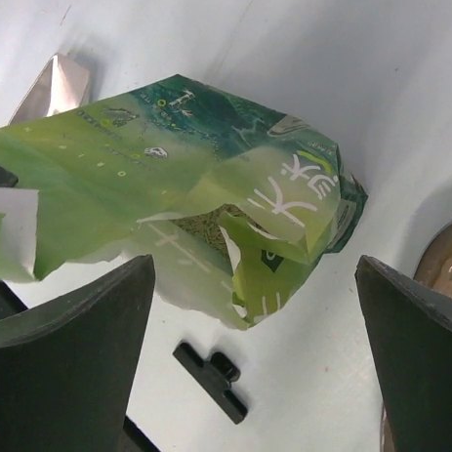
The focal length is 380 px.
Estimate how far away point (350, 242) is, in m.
0.36
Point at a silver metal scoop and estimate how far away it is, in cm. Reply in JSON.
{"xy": [60, 90], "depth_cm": 43.8}
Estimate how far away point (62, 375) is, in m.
0.08
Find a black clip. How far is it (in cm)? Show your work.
Location: (216, 374)
Edges: (204, 388), (232, 363)
Apparent size = √((232 - 204)² + (388 - 363)²) = 38 px
True size ≈ 4.0 cm
Distance from the camera = focal length × true size / apparent size = 380 × 4.0 / 38 = 40.0 cm
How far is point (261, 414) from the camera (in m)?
0.39
